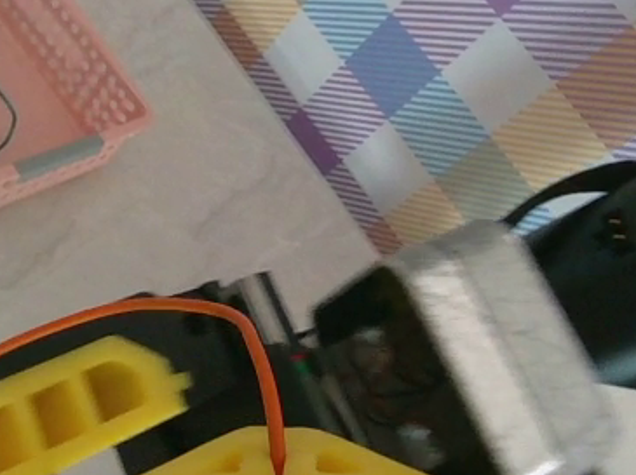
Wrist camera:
please estimate depth for the surface at (49, 56)
Use mm. Roughly is fine.
Answer:
Approx. 600 mm
What's the camera's distance to the surface at (312, 49) (mm)? Roughly is fine.
Answer:
Approx. 837 mm
Quick sanity check: the surface at (626, 324) more than 300 mm out from the camera? (yes/no)
Answer:
No
